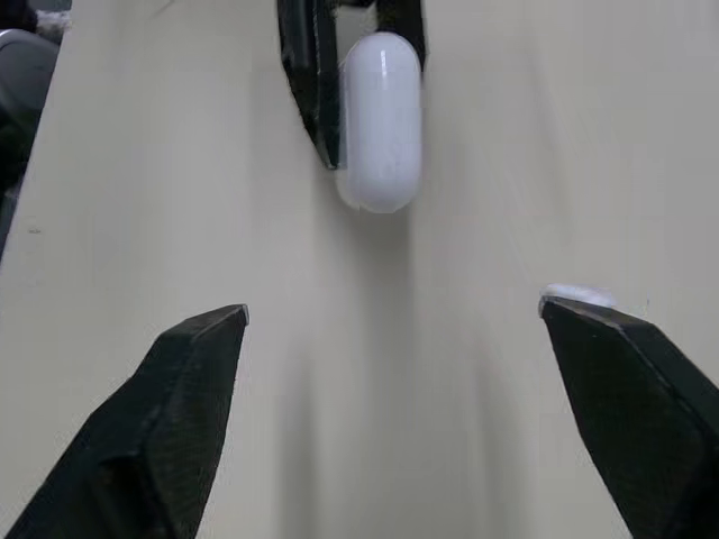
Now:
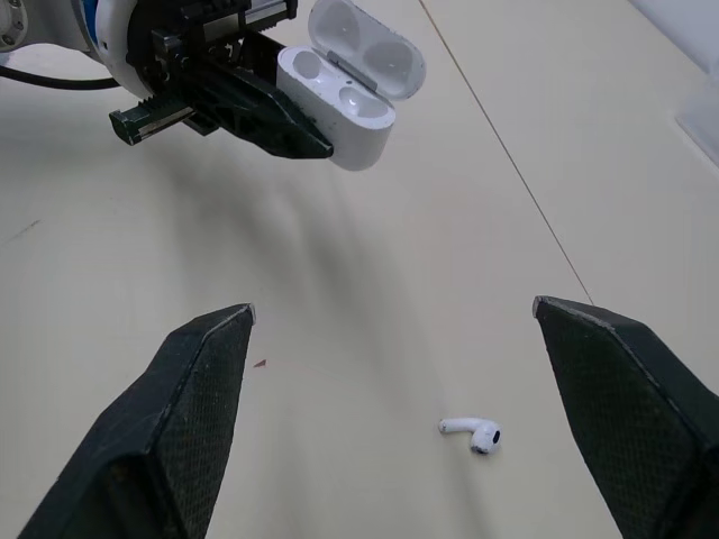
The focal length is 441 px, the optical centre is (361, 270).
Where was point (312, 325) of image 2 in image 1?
[446, 165]
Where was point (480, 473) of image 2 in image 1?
hidden
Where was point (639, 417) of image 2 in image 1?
on the gripper
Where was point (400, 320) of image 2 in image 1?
[540, 179]
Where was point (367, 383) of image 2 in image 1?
[492, 237]
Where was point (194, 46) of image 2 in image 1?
out of view
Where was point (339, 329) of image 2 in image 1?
[473, 176]
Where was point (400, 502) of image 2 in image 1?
[501, 354]
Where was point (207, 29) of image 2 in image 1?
out of view
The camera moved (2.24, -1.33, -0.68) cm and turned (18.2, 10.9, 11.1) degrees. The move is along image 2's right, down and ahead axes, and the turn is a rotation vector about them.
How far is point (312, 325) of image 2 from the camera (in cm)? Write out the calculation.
In image 1: (446, 165)
Lens distortion: small
Without the rotation = (446, 165) rotated by (-18.2, -10.9, -11.1) degrees = (352, 301)
Shift in x = 352 - 312 = 40 px
Pixels from centre = 352 - 361 = -9 px
Depth = (focal length * move right - pixels from centre * move ahead) / shift = (441 * 2.24 - (-9) * (-0.68)) / 40 = (987.84 - 6.12) / 40 = 981.72 / 40 = 24.5 cm
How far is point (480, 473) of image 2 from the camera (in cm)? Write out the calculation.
In image 1: hidden, so can't triangulate
Depth: about 21.5 cm
